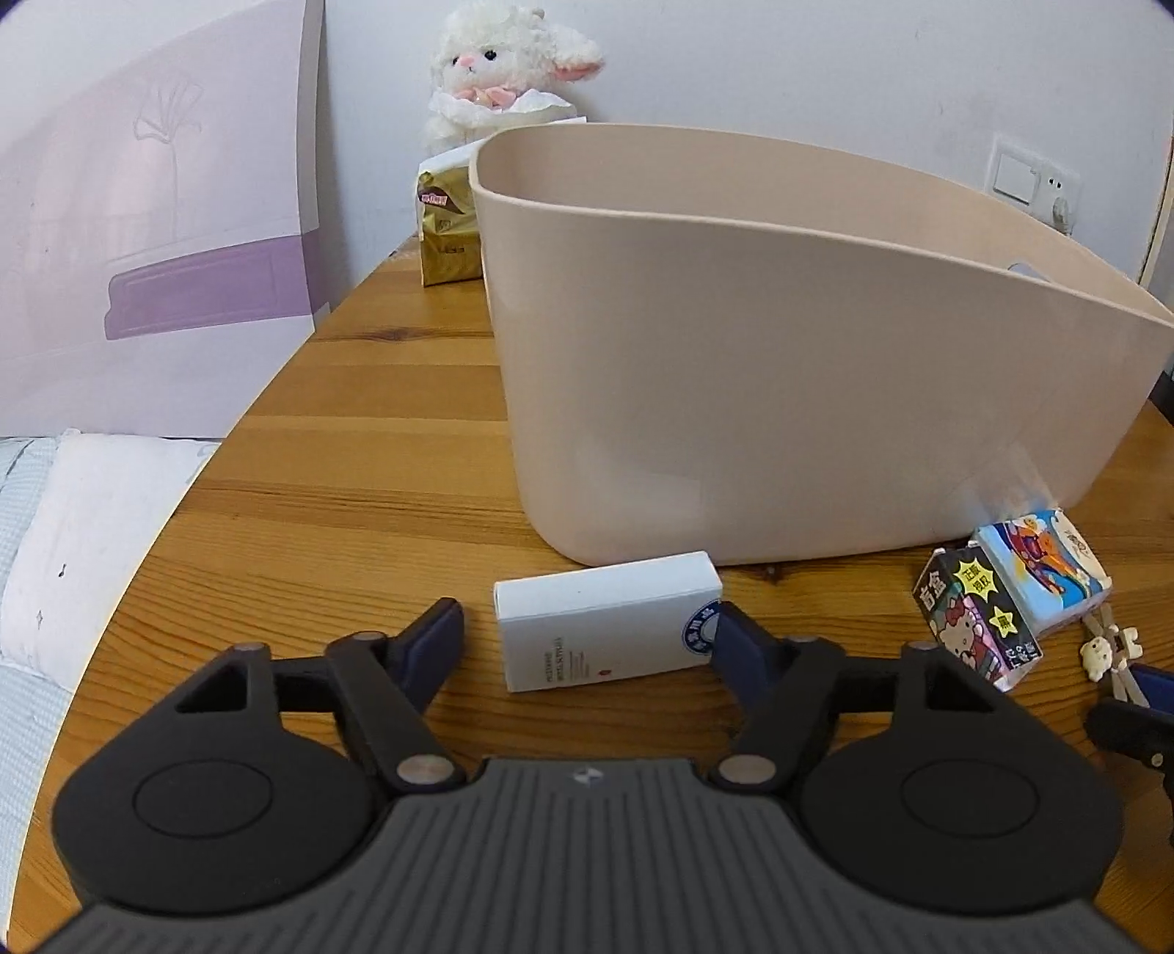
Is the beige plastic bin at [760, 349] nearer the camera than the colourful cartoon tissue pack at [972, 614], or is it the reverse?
beige plastic bin
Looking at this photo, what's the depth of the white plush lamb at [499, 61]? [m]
0.369
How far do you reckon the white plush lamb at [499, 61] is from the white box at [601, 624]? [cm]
46.8
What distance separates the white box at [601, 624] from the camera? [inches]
5.4
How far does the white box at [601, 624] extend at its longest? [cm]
5.6
